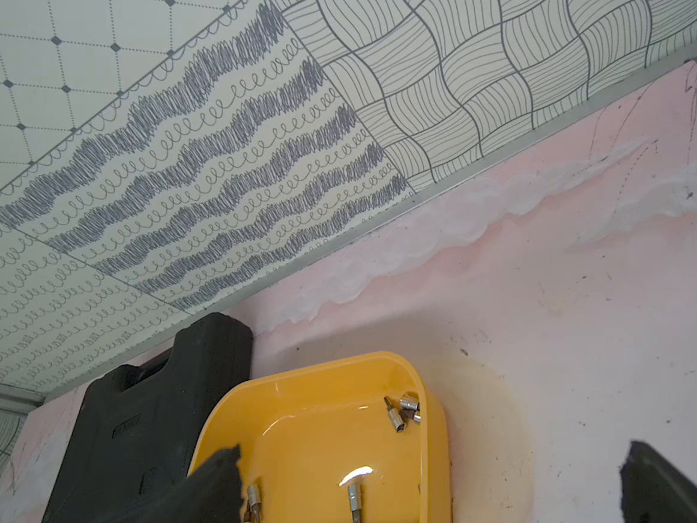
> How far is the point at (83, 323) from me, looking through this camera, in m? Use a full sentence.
The distance from the camera to the point at (83, 323) is 0.708 meters.
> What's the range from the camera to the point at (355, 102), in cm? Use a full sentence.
The estimated depth of the point at (355, 102) from the camera is 42.4 centimeters.
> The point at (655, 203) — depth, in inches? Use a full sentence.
The point at (655, 203) has a depth from the camera of 12.0 inches.
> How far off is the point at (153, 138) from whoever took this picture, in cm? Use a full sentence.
The distance from the camera to the point at (153, 138) is 46.2 centimeters.
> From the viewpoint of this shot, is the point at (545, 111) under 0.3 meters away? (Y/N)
N
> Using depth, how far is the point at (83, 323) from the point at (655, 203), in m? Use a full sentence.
The distance separating the point at (83, 323) and the point at (655, 203) is roughly 0.781 meters.
